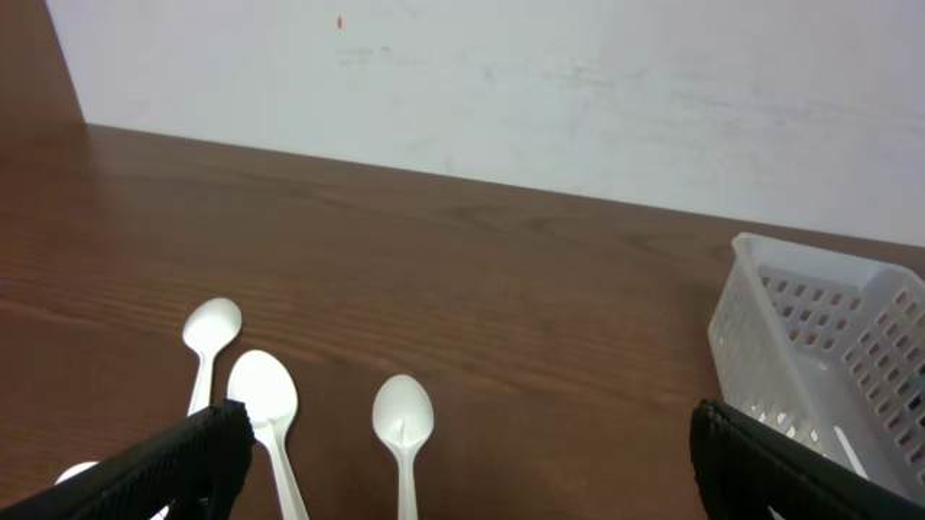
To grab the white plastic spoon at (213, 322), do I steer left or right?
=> I'd say left.
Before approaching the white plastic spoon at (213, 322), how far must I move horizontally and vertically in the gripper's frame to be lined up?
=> The gripper should go 182 mm left and 115 mm down.
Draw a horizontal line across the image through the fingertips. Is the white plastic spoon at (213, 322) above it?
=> Yes.
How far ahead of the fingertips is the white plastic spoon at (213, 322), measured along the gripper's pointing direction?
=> Estimated 211 mm.
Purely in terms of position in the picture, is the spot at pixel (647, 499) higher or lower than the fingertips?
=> The spot at pixel (647, 499) is lower in the picture.
